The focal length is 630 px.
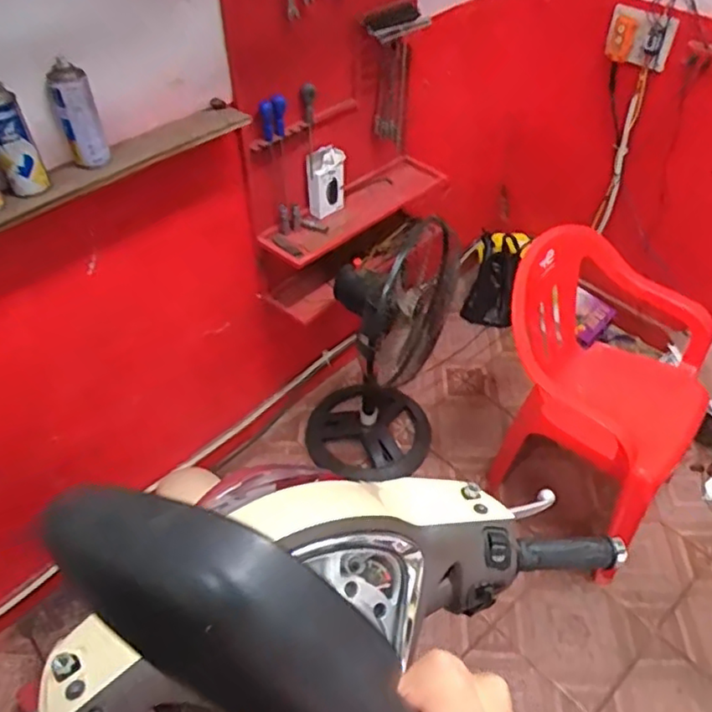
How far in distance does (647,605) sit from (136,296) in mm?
1475

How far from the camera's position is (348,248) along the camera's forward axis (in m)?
1.712

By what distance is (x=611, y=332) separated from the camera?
214.9 centimetres

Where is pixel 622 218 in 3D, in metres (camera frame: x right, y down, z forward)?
(0.846, -0.437, 2.009)

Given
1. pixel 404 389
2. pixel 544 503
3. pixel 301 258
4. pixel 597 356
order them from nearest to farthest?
pixel 544 503
pixel 301 258
pixel 597 356
pixel 404 389

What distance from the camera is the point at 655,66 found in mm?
1693

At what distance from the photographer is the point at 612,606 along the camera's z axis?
62.49 inches

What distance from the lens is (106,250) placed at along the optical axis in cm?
129.9

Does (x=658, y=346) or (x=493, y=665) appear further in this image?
(x=658, y=346)

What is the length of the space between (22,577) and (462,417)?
131.7cm

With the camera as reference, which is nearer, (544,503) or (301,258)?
(544,503)

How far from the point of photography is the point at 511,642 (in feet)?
5.033

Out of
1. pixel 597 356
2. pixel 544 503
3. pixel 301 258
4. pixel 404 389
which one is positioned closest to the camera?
pixel 544 503

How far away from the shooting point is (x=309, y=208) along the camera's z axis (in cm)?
156.6

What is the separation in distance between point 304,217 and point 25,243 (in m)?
0.662

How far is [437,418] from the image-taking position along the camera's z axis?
2081 millimetres

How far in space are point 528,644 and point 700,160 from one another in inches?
54.49

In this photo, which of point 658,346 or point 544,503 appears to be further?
point 658,346

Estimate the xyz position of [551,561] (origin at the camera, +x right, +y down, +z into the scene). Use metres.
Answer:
(0.191, 0.201, 0.619)

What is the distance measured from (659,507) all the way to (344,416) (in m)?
0.956

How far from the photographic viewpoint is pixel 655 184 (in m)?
1.896

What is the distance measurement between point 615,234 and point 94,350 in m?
1.614

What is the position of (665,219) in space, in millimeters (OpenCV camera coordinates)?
(938, -412, 1920)
